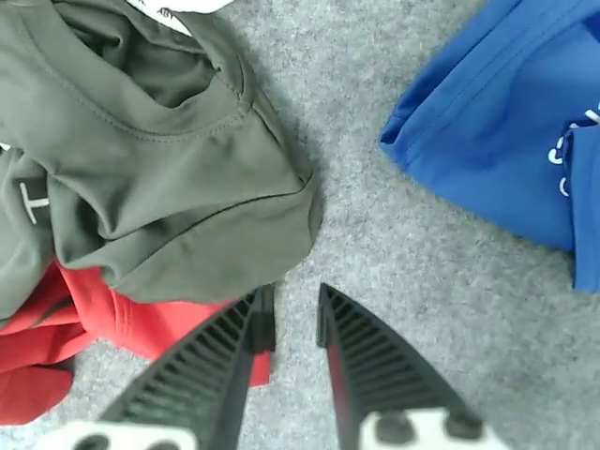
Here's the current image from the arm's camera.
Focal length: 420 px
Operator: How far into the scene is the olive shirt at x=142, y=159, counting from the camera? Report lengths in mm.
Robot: About 204 mm.
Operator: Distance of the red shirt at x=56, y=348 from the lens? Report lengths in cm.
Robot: Looks like 24.1 cm.
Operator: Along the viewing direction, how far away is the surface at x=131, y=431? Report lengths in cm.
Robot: About 7.3 cm from the camera.
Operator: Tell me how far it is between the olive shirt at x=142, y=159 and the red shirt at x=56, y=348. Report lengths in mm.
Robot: Just about 124 mm.
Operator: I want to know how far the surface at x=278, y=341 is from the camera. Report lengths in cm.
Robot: About 25.8 cm from the camera.
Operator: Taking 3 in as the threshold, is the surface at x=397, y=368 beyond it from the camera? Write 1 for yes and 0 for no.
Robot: 1
